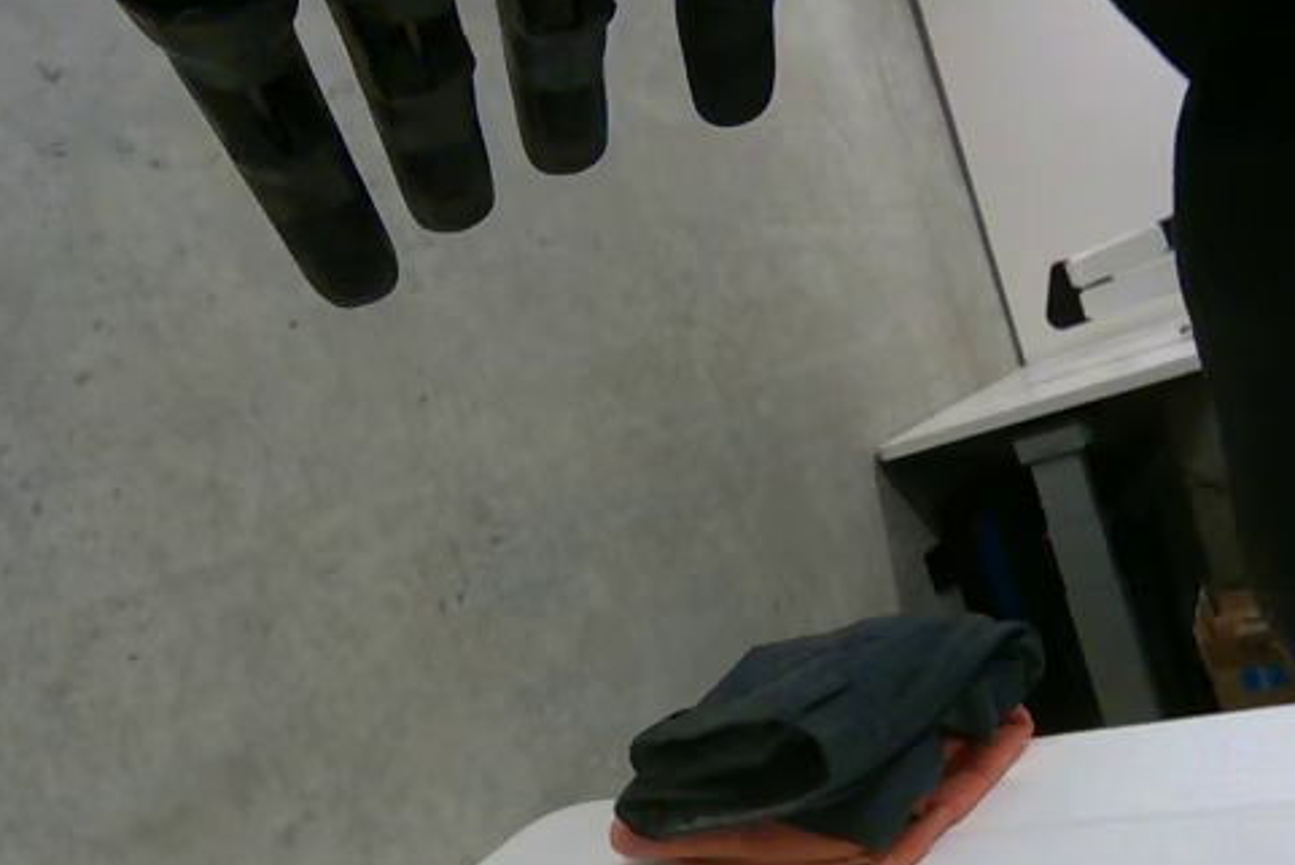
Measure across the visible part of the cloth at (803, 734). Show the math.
Real span: about 21.8 cm
Edge pixels: (642, 734), (992, 734)
Span in pixels = 992 - 642 = 350 px
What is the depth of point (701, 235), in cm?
143.9
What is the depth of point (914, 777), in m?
0.61
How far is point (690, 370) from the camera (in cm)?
134.5
